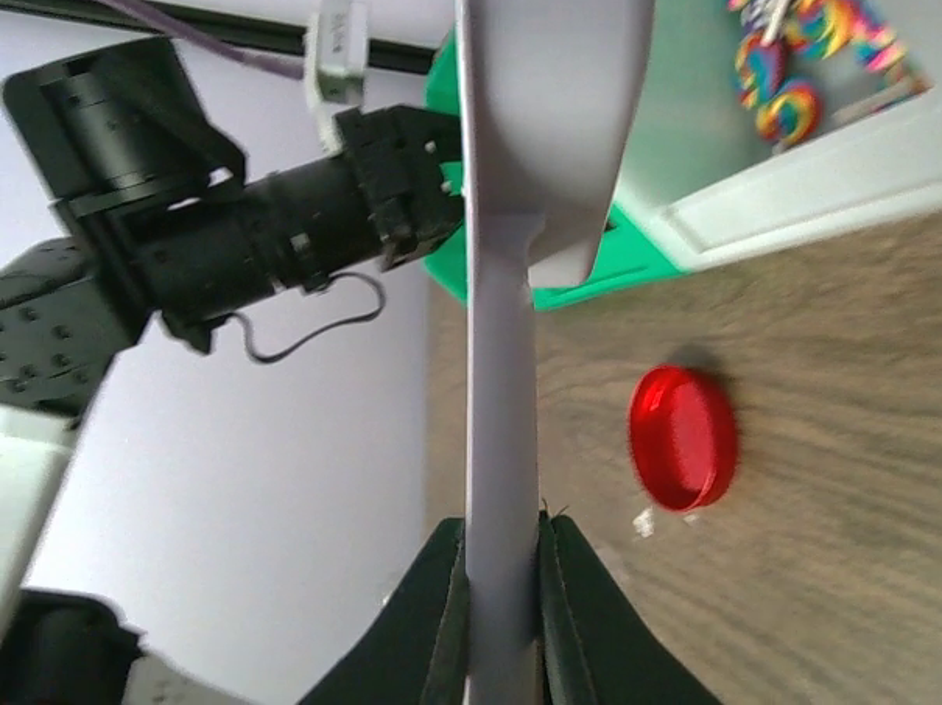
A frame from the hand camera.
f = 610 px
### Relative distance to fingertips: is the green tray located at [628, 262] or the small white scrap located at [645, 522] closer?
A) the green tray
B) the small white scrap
A

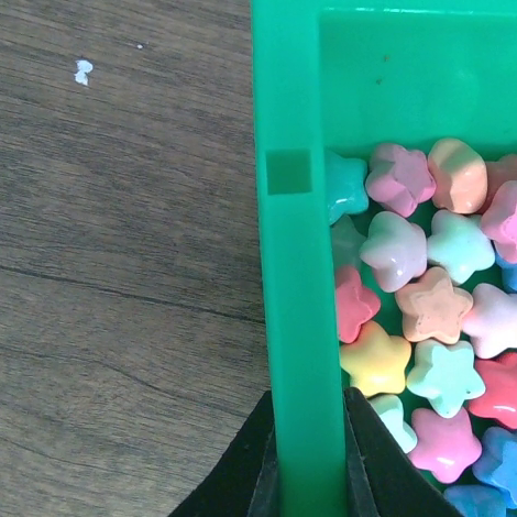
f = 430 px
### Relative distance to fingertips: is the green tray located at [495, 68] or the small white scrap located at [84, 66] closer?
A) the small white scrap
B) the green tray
B

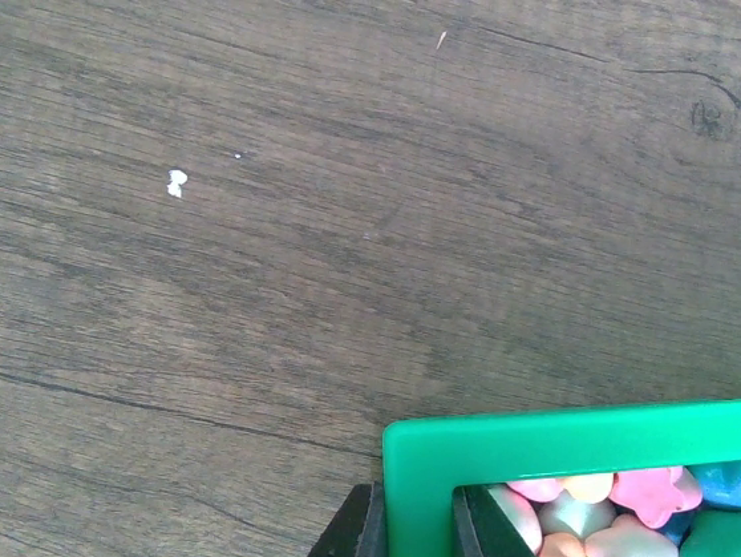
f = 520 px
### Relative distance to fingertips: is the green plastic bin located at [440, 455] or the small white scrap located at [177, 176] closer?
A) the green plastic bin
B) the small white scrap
A

